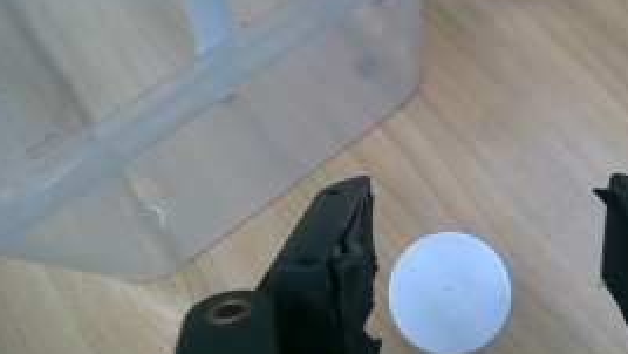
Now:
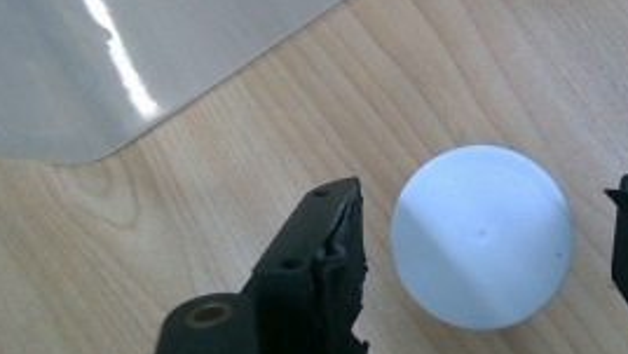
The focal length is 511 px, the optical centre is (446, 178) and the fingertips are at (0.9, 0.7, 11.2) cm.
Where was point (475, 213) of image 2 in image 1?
[444, 275]
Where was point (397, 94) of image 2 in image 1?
[386, 209]
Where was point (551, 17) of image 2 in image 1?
[494, 146]
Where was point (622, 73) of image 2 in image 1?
[548, 180]
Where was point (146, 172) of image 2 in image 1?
[202, 282]
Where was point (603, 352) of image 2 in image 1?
out of view
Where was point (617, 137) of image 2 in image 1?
[550, 225]
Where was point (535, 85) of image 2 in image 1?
[487, 194]
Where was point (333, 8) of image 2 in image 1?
[338, 152]
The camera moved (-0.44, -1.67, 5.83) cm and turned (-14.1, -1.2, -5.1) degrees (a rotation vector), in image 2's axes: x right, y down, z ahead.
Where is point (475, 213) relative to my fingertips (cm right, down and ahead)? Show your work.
Same point in image 1: (444, 275)
Lens distortion: small
With the camera's turn undone = (444, 275) rotated by (14.1, 1.2, 5.1) degrees = (452, 148)
Parallax in y = 148 − 213 = -65 px
Pixels from centre = 148 − 178 = -30 px
Depth = (focal length × move down − pixels from centre × move ahead) / parallax = (511 × (-1.67) − (-30) × 5.83) / (-65) = (-853.37 − (-174.9)) / (-65) = -678.47 / (-65) = 10.4 cm
Right of the camera = (x − centre x) × depth / focal length = (475 − 446) × 10.4 / 511 = 0.6 cm
Down from the camera = (y − centre y) × depth / focal length = (213 − 178) × 10.4 / 511 = 0.7 cm
Offset = (right, down, depth) − fingertips = (0.6, 0.7, 10.4) − (0.9, 0.7, 11.2) = (-0.3, 0.0, -0.8) cm
Between the fingers? yes
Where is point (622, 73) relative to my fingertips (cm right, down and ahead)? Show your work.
Same point in image 1: (548, 180)
Lens distortion: small
With the camera's turn undone = (548, 180) rotated by (14.1, 1.2, 5.1) degrees = (567, 62)
Parallax in x = 567 − 622 = -55 px
Pixels from centre = 567 − 446 = 121 px
Depth = (focal length × move right − pixels from centre × move ahead) / parallax = (511 × (-0.44) − 121 × 5.83) / (-55) = (-224.84 − 705.43) / (-55) = -930.27 / (-55) = 16.9 cm
Right of the camera = (x − centre x) × depth / focal length = (622 − 446) × 16.9 / 511 = 5.8 cm
Down from the camera = (y − centre y) × depth / focal length = (73 − 178) × 16.9 / 511 = -3.5 cm
Offset = (right, down, depth) − fingertips = (5.8, -3.5, 16.9) − (0.9, 0.7, 11.2) = (4.9, -4.2, 5.7) cm
Between the fingers? no
